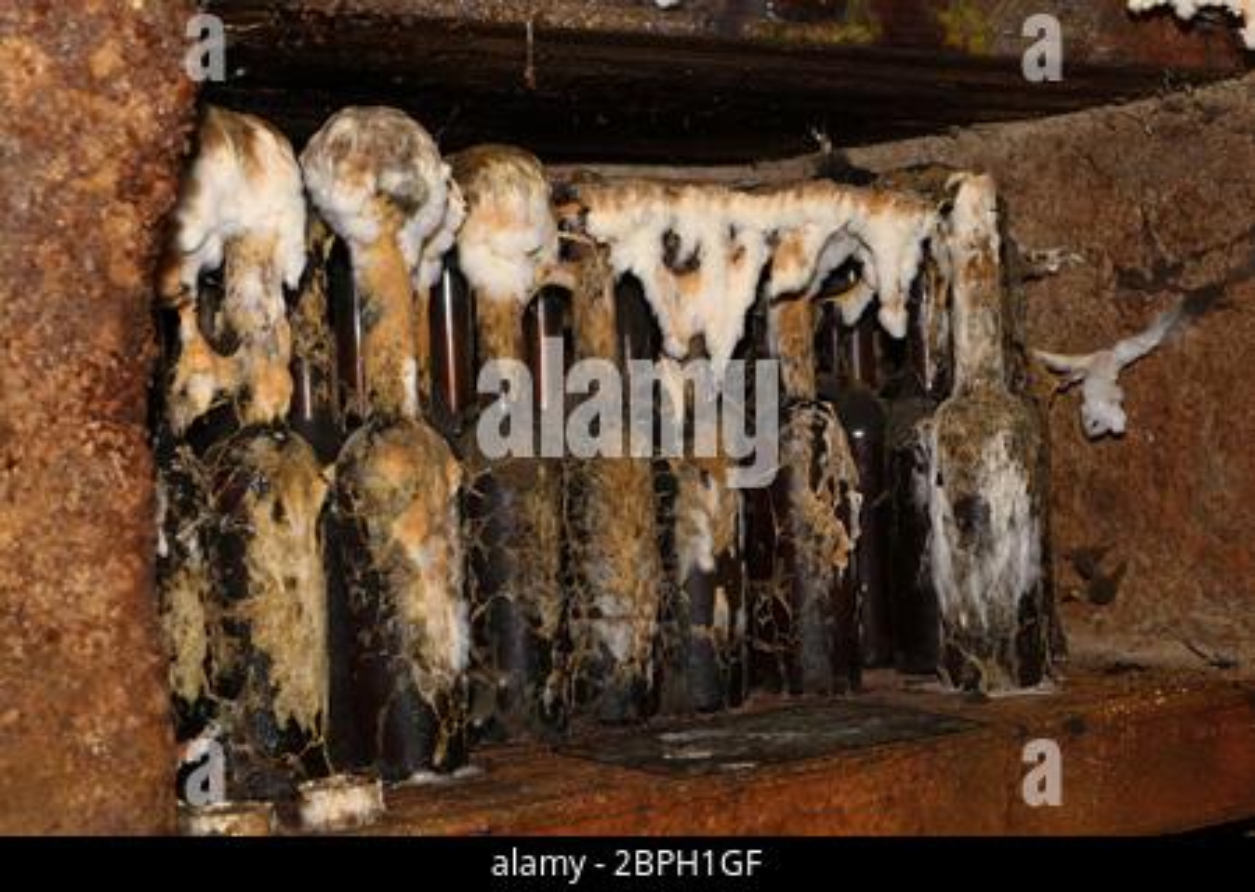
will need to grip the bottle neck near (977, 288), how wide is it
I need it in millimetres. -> about 28 millimetres
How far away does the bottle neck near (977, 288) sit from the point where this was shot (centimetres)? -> about 160.4 centimetres
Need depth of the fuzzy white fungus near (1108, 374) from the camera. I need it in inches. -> about 68.5 inches
